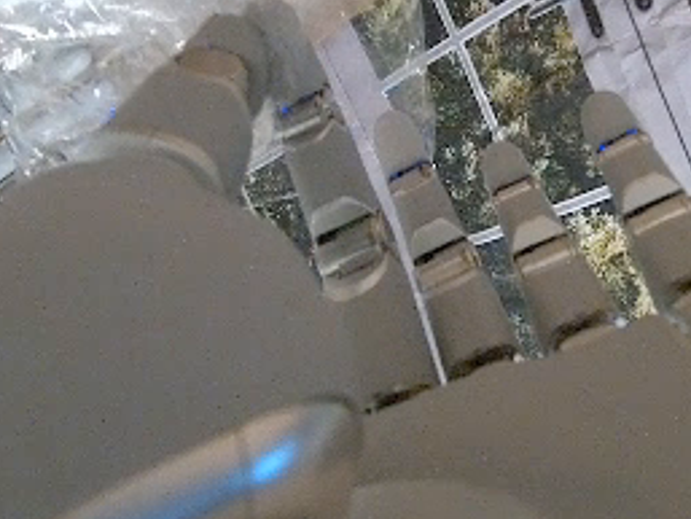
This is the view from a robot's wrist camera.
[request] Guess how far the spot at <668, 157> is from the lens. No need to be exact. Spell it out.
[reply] five hundred twenty-eight millimetres
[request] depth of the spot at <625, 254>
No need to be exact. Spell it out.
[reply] five hundred ninety-three millimetres
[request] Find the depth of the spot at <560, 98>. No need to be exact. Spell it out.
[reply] five hundred seventy-two millimetres
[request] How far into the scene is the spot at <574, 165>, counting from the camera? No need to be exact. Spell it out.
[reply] five hundred eighty-eight millimetres
